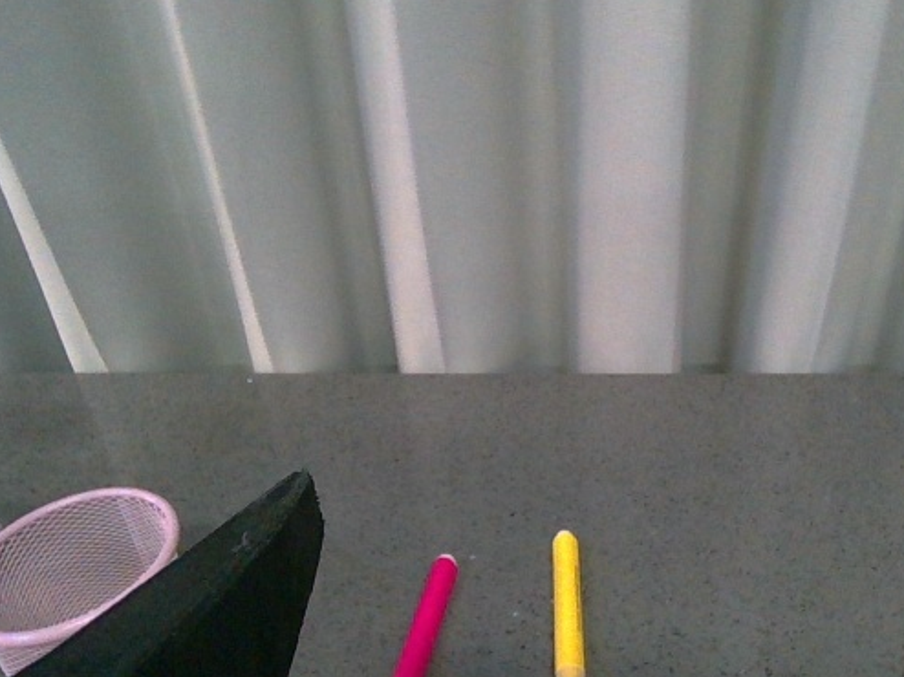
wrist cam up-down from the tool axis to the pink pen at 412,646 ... down 0.270 meters
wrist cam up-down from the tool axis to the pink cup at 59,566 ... down 0.217 meters
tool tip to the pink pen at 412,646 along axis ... 0.177 meters
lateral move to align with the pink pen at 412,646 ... left 0.082 meters
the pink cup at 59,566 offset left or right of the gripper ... left 0.259 meters
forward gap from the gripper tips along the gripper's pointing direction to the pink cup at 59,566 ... 0.183 meters
